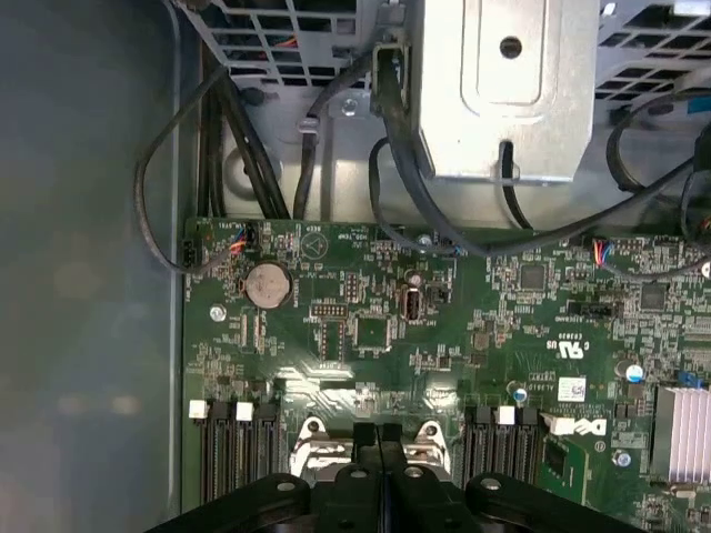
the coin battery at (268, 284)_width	2 cm
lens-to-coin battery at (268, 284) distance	20 cm
